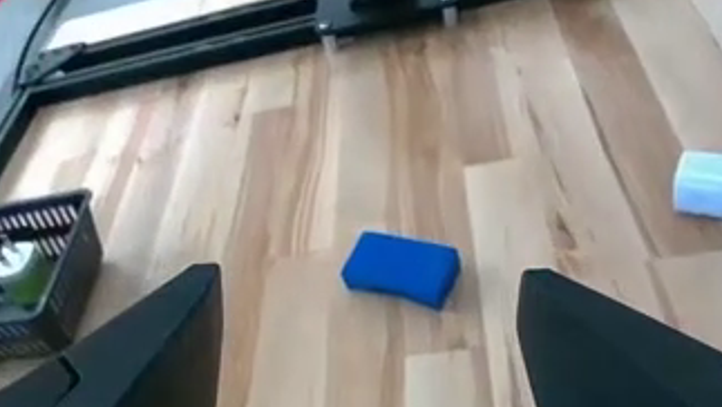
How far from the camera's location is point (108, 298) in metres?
0.482

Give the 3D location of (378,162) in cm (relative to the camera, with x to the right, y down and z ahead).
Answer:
(1.2, -2.9, 51.4)

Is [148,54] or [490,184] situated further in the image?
[148,54]

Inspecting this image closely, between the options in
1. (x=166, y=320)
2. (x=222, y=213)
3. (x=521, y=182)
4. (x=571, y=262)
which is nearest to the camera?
(x=166, y=320)

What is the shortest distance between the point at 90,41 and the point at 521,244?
0.533 m

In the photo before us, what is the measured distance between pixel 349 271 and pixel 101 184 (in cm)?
26.3

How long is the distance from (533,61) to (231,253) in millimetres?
267

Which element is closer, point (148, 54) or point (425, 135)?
point (425, 135)

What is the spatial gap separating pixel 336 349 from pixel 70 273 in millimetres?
182

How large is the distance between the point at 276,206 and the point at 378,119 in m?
0.106

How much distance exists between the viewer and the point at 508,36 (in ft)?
1.910

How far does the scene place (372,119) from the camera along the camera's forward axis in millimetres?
550

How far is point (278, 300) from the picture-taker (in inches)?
17.49

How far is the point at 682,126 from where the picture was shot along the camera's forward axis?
1.526 feet

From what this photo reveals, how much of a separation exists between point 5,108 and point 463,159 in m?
0.462

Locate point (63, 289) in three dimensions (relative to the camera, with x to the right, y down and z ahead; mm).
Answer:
(-187, 54, 443)

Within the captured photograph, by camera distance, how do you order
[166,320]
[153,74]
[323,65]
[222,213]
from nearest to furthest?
1. [166,320]
2. [222,213]
3. [323,65]
4. [153,74]

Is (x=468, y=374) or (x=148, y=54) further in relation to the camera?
(x=148, y=54)

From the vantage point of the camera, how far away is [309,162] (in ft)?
1.750

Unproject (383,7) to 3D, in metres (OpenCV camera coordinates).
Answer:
(0.018, -0.168, 0.623)

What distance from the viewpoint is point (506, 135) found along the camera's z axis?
19.68 inches

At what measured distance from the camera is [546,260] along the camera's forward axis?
16.41 inches

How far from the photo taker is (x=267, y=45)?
65.6 centimetres
